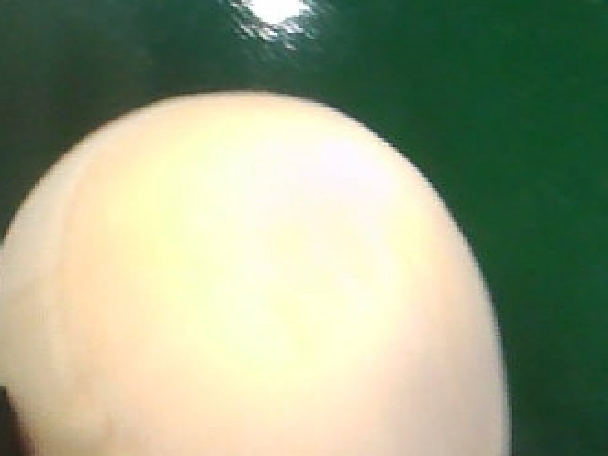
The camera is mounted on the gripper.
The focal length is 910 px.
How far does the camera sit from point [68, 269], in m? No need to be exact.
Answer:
0.11 meters
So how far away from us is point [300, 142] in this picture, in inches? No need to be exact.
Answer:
5 inches
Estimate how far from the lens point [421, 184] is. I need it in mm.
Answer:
131 millimeters
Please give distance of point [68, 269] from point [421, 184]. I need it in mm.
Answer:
51 millimeters
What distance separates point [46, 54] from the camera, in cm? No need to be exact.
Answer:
20 centimeters
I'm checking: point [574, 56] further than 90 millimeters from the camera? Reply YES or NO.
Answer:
YES
